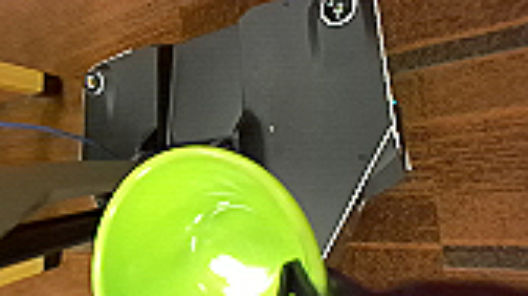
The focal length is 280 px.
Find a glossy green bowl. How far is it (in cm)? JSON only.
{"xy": [196, 228], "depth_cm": 16.5}
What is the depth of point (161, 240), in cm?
15.6
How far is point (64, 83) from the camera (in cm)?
111.3
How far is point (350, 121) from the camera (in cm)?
41.2
